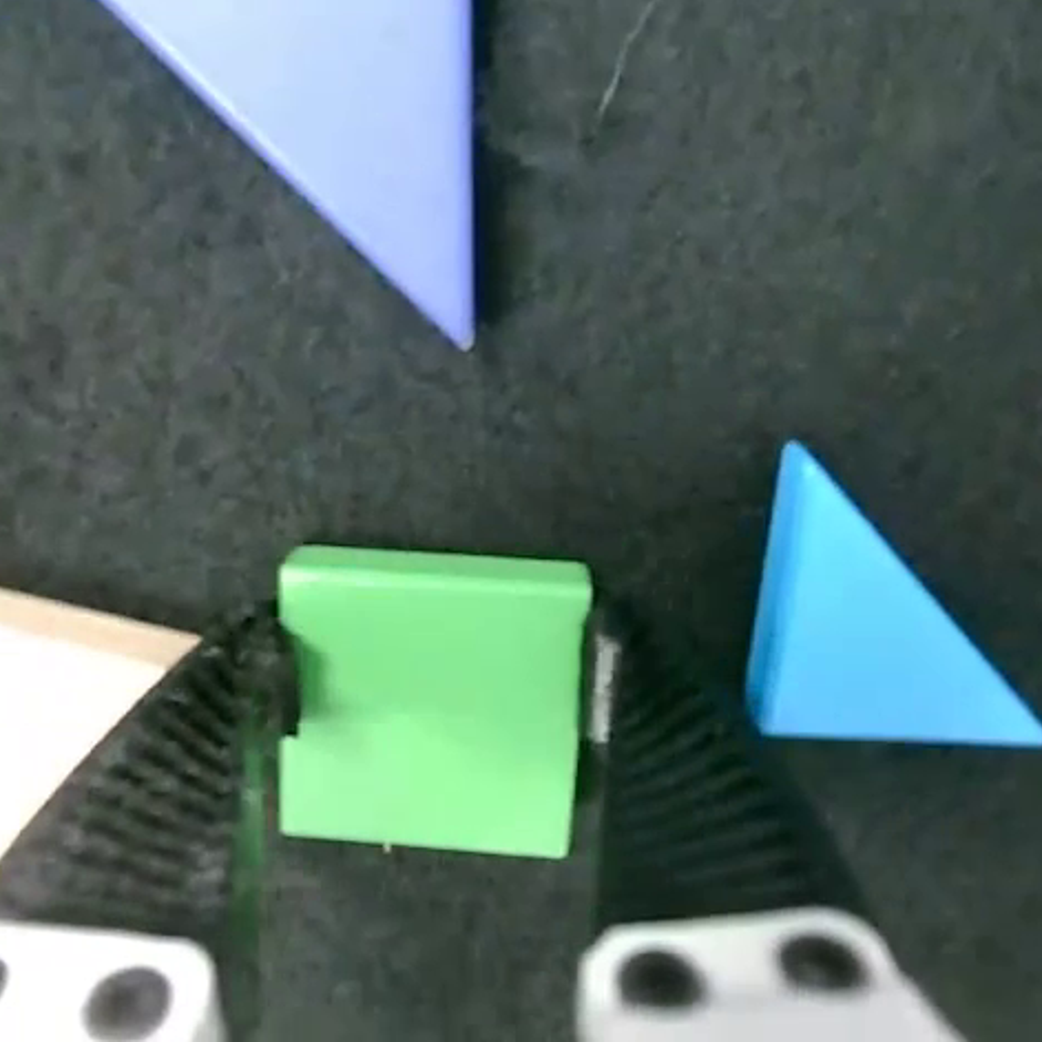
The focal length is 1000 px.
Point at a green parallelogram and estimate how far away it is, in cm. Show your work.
Position in the image: (439, 660)
Edge pixels: (418, 846), (438, 555)
Apparent span = √((438 - 418)² + (846 - 555)²) = 292 px
Actual span ≈ 3.7 cm
Depth = focal length × actual span / apparent span = 1000 × 3.7 / 292 = 12.7 cm
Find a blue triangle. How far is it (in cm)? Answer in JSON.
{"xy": [861, 655], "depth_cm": 11.3}
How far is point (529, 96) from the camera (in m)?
0.105
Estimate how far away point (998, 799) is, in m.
0.133
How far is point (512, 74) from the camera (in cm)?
10.4
